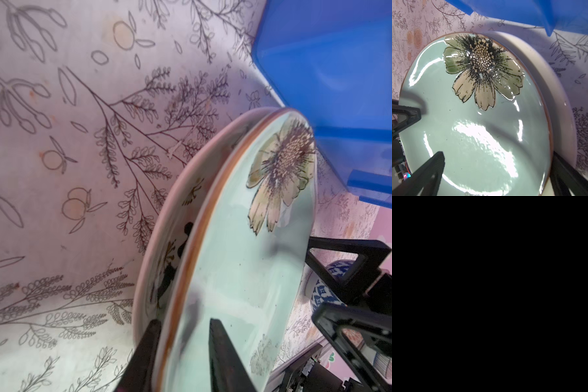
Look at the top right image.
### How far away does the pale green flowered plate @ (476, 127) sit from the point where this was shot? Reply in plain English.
The distance from the camera to the pale green flowered plate @ (476, 127) is 14.1 centimeters.

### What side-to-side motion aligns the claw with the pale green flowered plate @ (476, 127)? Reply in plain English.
The sideways correction needed to align the end effector with the pale green flowered plate @ (476, 127) is 2.3 centimeters left.

